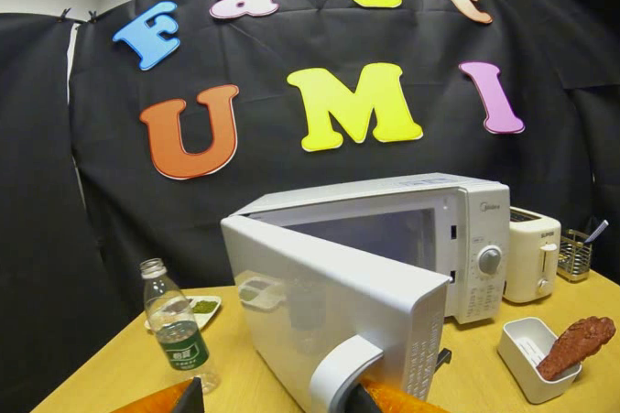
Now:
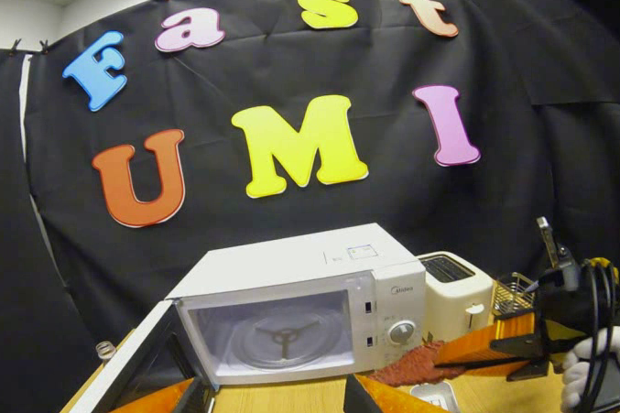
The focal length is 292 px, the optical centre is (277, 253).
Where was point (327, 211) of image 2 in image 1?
[380, 169]
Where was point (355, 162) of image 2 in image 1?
[410, 123]
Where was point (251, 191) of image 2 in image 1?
[306, 145]
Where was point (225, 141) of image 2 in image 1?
[280, 98]
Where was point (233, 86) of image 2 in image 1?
[288, 50]
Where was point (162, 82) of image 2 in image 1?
[216, 45]
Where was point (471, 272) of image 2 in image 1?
[535, 217]
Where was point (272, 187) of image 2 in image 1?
[328, 141]
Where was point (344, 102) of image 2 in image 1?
[396, 69]
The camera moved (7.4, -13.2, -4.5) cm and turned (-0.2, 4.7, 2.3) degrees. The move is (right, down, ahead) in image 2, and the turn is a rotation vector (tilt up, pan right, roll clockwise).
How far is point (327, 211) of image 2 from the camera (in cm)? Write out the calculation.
In image 1: (380, 169)
Lens distortion: too large to triangulate
Depth by eye: about 77.6 cm
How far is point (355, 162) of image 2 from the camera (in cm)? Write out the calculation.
In image 1: (410, 123)
Lens distortion: too large to triangulate
Depth by eye: about 73.9 cm
